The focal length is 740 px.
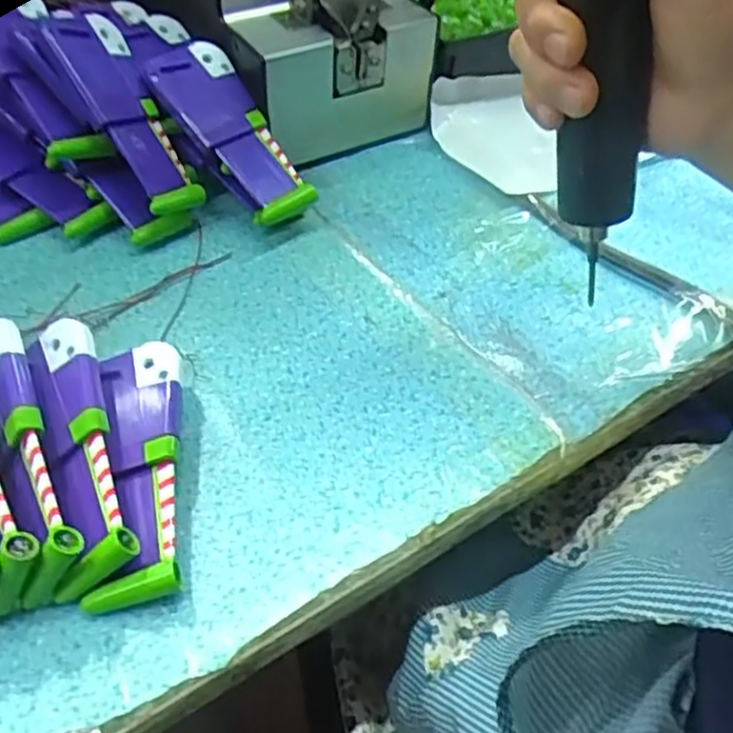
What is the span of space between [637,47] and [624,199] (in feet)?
0.202

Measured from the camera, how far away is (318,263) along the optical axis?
0.427 m

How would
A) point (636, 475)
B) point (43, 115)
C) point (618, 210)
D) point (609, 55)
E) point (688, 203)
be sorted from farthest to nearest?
point (688, 203), point (43, 115), point (636, 475), point (618, 210), point (609, 55)

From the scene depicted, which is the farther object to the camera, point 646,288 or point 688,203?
point 688,203

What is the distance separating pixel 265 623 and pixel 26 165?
0.334m

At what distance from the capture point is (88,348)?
1.056 feet

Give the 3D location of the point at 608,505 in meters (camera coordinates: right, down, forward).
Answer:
(0.122, 0.070, 0.372)

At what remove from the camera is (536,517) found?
1.306 ft

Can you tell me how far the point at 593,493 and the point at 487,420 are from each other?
93 millimetres

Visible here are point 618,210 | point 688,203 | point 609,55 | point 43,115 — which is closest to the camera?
point 609,55

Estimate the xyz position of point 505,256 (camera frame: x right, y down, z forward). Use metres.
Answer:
(0.082, -0.064, 0.431)

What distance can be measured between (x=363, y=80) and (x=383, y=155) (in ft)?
0.170

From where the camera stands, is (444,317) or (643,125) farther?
(444,317)

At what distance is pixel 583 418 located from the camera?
1.165 feet

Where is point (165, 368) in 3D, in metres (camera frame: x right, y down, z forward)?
(-0.092, 0.001, 0.337)

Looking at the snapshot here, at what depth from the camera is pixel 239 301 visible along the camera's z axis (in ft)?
1.316

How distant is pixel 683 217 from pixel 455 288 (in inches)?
6.68

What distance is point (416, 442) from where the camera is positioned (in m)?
0.341

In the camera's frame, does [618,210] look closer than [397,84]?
Yes

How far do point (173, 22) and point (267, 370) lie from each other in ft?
0.845

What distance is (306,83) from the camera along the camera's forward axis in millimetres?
452

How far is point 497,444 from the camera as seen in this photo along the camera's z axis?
34.2 cm

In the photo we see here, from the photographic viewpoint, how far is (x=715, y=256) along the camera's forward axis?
44.9 cm
